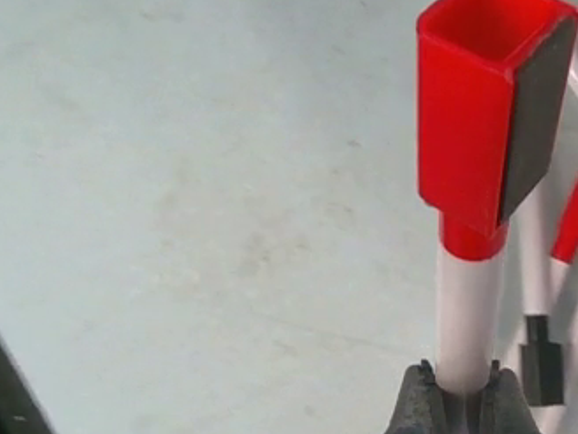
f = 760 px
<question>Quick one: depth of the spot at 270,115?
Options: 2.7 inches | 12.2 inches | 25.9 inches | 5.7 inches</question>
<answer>12.2 inches</answer>
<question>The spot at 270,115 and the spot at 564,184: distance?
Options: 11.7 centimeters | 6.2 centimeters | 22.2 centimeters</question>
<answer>11.7 centimeters</answer>
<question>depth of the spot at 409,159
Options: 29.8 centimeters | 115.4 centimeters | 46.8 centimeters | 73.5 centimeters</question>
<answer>29.8 centimeters</answer>
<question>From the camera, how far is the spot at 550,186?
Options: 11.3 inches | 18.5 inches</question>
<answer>11.3 inches</answer>
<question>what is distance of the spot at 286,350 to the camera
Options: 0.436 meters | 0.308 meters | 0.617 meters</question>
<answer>0.308 meters</answer>
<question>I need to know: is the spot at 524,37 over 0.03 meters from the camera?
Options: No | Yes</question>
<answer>Yes</answer>
